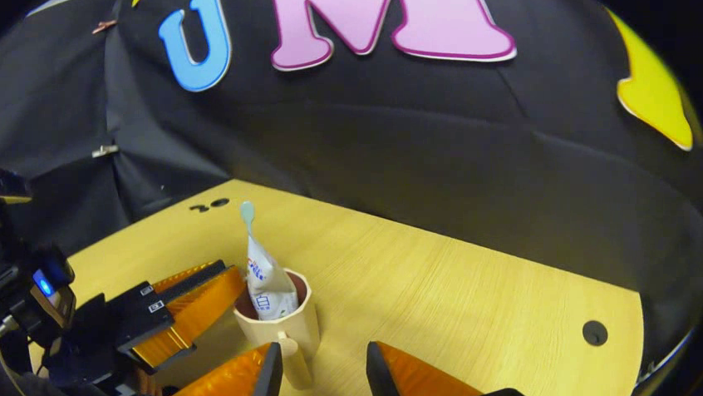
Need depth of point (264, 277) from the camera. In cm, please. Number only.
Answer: 17.8
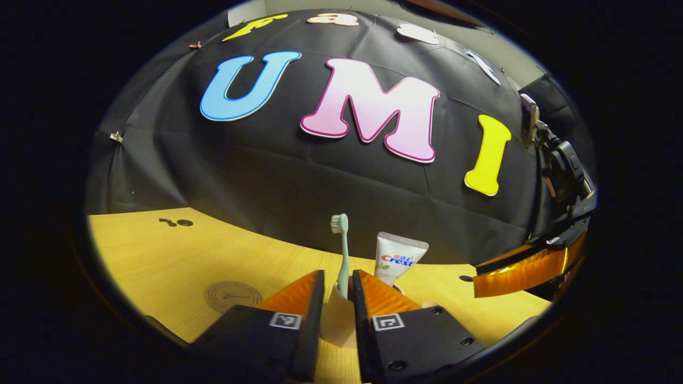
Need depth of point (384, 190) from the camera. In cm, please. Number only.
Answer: 41.9
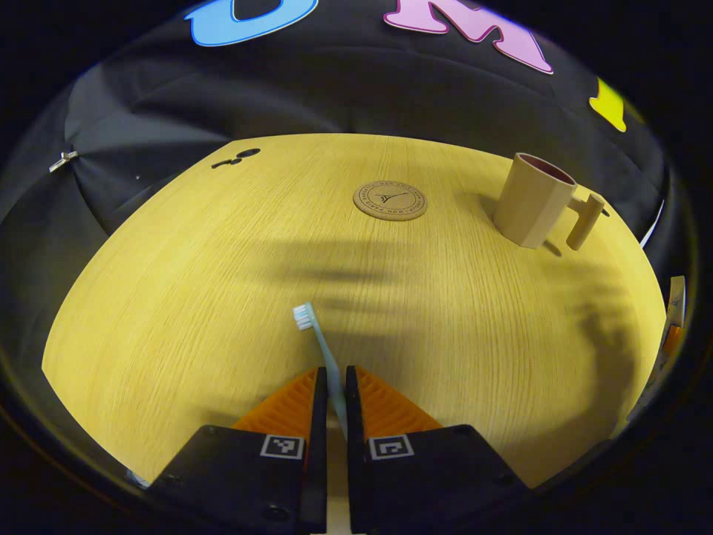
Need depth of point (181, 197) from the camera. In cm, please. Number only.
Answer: 31.4
